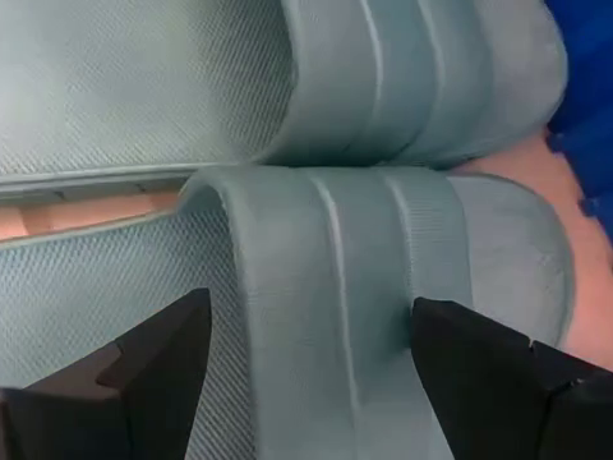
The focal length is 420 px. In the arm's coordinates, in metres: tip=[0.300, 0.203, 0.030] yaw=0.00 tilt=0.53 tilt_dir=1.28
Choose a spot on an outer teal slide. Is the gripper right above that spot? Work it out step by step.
Outer teal slide: at (314, 247)
Where the gripper would land: (309, 302)
Gap right in the picture ≈ -0.002 m
Gap up in the picture ≈ 0.013 m
Picture right, in the arm's axes = (cos(yaw), sin(yaw)) = (cos(0.00), sin(0.00)) = (1.000, 0.000)
Picture up, in the arm's axes = (-sin(yaw), cos(yaw)) = (0.000, 1.000)
Move = gap right × picture right + gap up × picture up = -0.002 × (1.000, 0.000) + 0.013 × (0.000, 1.000) = (-0.002, 0.013) m
Target = tip + move = (0.300, 0.203) + (-0.002, 0.013) = (0.298, 0.216) m
Length of the move = √((-0.002)² + 0.013²) = 0.013 m
Lined up (within 0.02 m)? 0.013 < 0.02, so yes
